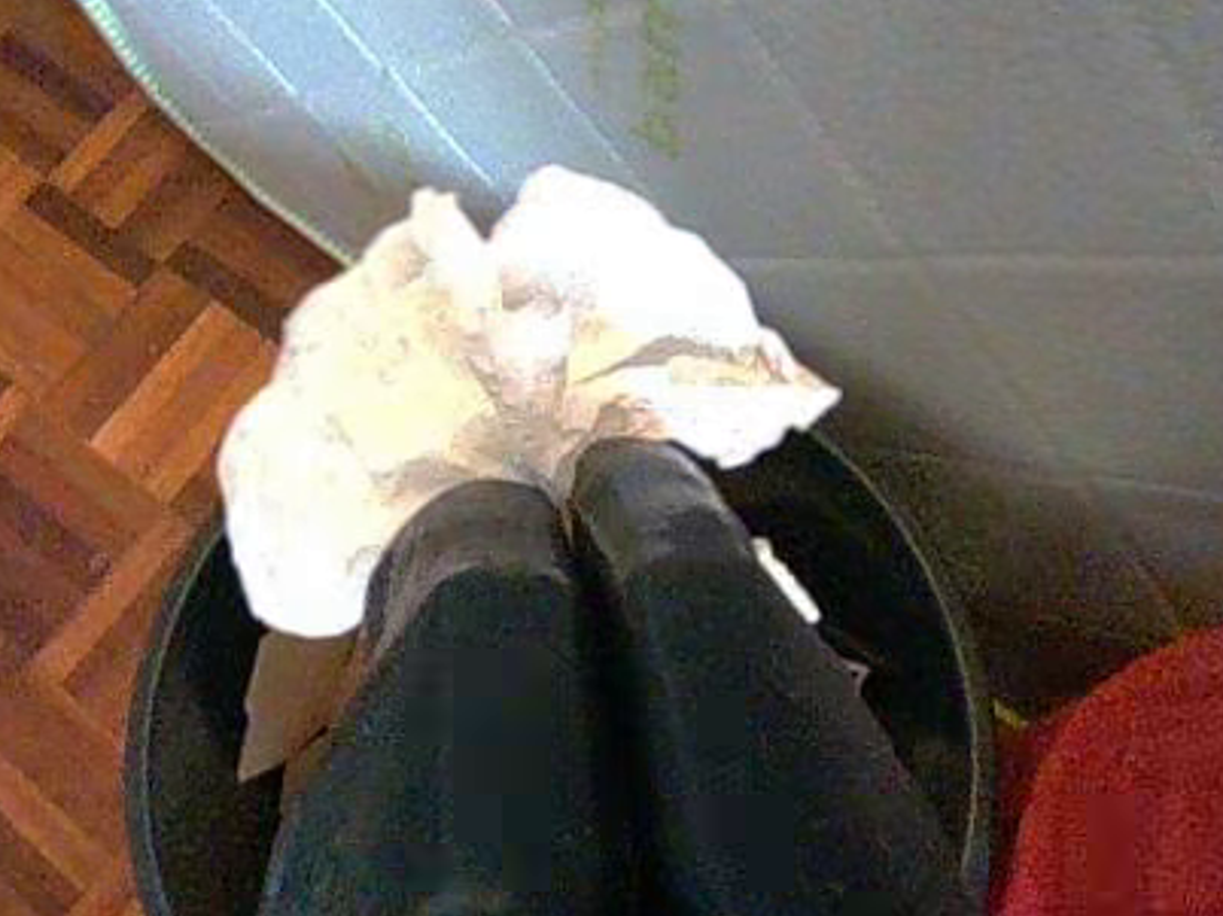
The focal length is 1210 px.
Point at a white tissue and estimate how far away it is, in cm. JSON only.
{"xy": [460, 360], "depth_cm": 11.5}
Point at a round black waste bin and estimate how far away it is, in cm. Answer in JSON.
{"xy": [202, 826], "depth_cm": 42.7}
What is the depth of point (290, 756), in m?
0.483
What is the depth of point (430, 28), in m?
0.398
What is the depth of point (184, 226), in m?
0.812
